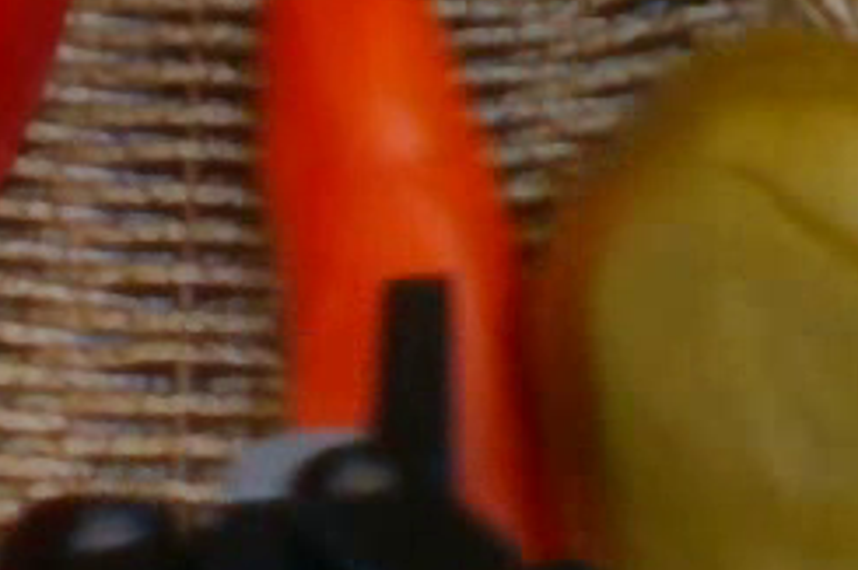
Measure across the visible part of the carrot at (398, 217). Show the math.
True size ≈ 2.6 cm
Edge pixels: (272, 233), (501, 205)
Size in the image = sqrt((501 - 272)^2 + (233 - 205)^2) = 231 px
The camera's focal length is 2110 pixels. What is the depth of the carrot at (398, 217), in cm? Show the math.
Depth = focal length * true size / size in the image = 2110 * 2.6 / 231 = 23.7 cm
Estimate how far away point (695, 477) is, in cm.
18.5
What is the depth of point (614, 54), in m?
0.265
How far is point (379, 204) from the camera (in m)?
0.231
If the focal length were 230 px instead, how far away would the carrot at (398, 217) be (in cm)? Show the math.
Depth = focal length * true size / size in the image = 230 * 2.6 / 231 = 2.6 cm
